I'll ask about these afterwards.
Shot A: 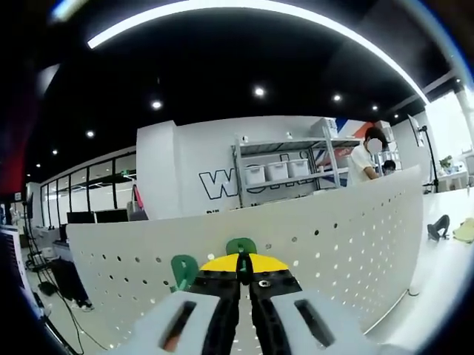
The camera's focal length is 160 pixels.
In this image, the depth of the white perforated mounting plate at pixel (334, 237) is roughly 0.14 meters.
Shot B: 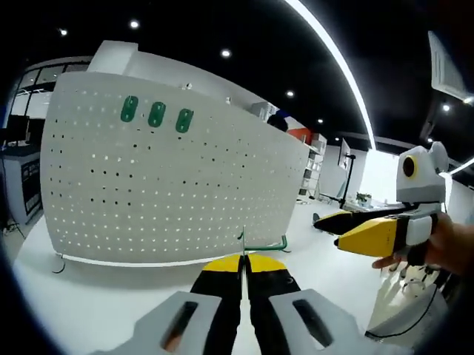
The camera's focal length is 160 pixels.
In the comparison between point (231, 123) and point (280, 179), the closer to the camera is point (231, 123).
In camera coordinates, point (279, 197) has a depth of 0.47 meters.
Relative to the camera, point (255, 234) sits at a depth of 0.45 meters.
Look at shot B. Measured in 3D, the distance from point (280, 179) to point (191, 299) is 0.43 meters.
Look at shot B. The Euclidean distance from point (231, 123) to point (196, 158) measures 0.10 meters.
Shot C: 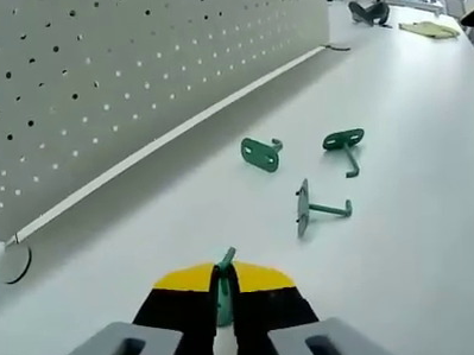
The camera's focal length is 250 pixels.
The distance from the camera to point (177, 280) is 0.09 meters.
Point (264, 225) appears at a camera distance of 0.19 meters.
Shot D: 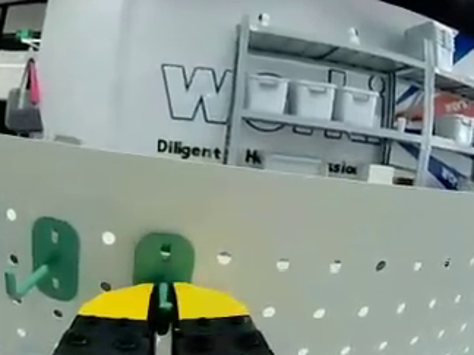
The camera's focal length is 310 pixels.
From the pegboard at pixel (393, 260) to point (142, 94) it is 2.53 meters.
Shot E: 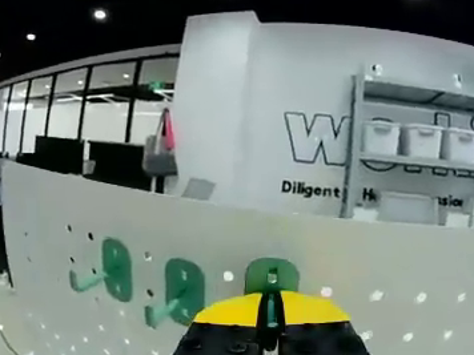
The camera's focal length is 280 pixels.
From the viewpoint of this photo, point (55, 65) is 4.05 meters away.
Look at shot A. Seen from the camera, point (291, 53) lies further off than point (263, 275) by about 1.63 meters.
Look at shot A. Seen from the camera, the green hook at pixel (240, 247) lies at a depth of 0.12 meters.
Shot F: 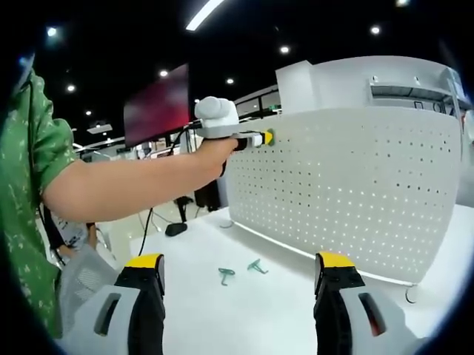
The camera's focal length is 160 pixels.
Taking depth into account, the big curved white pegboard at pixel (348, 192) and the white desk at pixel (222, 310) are 0.35 meters apart.
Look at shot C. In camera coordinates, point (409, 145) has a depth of 0.22 meters.
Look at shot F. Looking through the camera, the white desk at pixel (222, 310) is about 0.24 meters away.
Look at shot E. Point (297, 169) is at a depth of 2.51 meters.
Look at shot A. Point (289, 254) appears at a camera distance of 0.13 meters.
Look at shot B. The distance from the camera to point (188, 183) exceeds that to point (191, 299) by 0.24 meters.
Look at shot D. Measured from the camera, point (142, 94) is 2.41 meters away.
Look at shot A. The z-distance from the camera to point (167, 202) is 2.17 meters.
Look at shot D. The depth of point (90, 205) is 0.12 meters.
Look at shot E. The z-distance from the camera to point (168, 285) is 0.16 meters.
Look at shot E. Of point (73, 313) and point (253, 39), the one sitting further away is point (253, 39).
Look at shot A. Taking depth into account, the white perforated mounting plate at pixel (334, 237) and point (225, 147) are 2.62 meters apart.
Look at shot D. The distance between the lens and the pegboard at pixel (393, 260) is 0.14 meters.
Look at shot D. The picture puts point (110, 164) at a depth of 0.12 meters.
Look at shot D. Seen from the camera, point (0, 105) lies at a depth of 2.44 meters.
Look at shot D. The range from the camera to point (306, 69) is 2.50 meters.
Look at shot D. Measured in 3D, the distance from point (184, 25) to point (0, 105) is 2.09 meters.
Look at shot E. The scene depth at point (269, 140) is 2.58 meters.
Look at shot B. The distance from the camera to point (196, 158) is 0.29 meters.
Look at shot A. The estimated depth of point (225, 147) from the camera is 2.65 meters.
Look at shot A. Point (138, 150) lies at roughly 2.20 meters from the camera.
